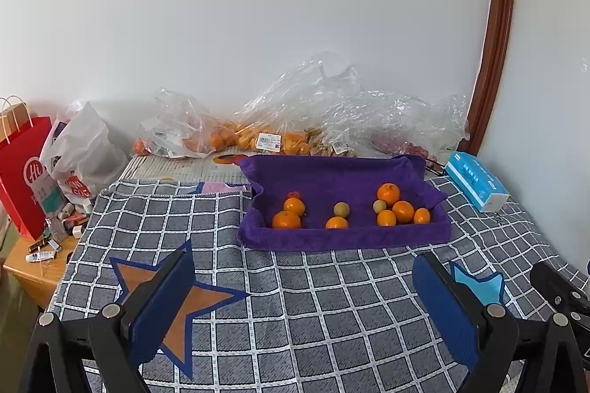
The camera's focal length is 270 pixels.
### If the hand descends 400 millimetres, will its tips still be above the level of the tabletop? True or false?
false

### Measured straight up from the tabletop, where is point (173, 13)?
~310 millimetres

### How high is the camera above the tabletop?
~286 millimetres

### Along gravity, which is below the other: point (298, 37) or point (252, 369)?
point (252, 369)

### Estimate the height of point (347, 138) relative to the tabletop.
~51 millimetres

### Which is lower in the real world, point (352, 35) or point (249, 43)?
point (249, 43)

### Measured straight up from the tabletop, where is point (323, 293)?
~0 millimetres

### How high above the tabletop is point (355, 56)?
~217 millimetres

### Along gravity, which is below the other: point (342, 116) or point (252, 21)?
point (342, 116)

